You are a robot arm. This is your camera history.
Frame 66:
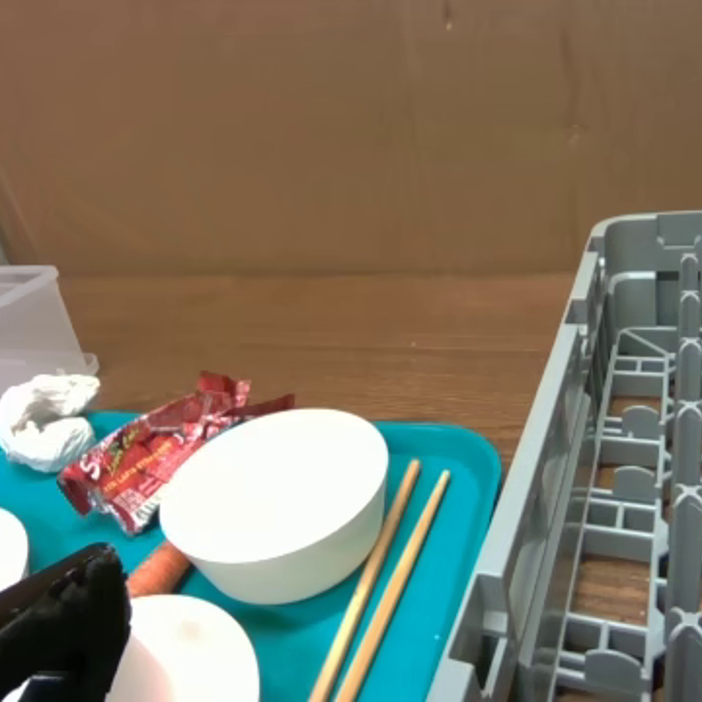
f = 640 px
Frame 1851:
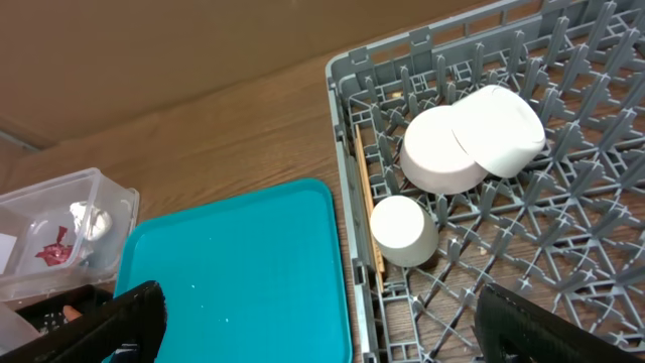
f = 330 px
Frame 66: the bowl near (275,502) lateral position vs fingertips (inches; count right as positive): -3.1
